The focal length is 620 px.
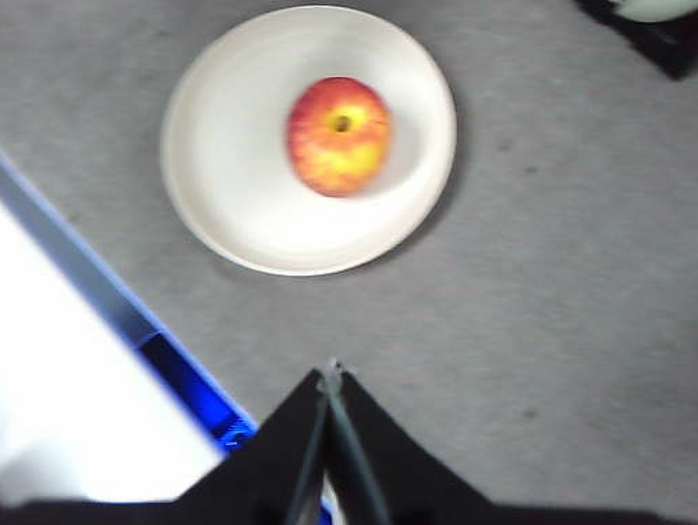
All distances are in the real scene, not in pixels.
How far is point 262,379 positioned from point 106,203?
17.5 cm

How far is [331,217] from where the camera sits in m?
0.433

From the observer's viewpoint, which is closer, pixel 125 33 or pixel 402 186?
pixel 402 186

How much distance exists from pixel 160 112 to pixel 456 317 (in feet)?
0.876

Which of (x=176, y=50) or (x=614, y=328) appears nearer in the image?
(x=614, y=328)

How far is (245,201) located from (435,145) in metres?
0.139

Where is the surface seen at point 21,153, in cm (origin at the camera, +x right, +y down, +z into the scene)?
(-24.8, -8.2, 46.7)

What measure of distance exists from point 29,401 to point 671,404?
0.416 m

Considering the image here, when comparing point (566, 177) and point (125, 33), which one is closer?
point (566, 177)

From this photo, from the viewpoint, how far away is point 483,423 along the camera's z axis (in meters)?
0.397

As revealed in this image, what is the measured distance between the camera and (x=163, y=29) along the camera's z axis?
0.484 meters

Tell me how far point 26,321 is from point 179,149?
16.1cm

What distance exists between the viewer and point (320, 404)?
4.33 inches

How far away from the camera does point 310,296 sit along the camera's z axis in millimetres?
426

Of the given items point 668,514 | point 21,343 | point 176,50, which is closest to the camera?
point 668,514

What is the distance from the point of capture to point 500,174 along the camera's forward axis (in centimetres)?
43.6

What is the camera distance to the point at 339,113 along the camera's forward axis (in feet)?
1.282

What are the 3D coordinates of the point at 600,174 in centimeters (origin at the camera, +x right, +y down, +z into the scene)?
(17.2, -6.0, 42.9)

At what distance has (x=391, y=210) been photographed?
42.8 cm

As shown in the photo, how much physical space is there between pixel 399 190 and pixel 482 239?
6.6 centimetres

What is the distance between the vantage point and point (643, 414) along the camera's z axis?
15.41 inches

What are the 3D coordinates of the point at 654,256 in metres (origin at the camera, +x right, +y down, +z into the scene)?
(0.200, -0.004, 0.414)

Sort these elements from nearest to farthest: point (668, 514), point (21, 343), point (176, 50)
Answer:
point (668, 514) < point (21, 343) < point (176, 50)
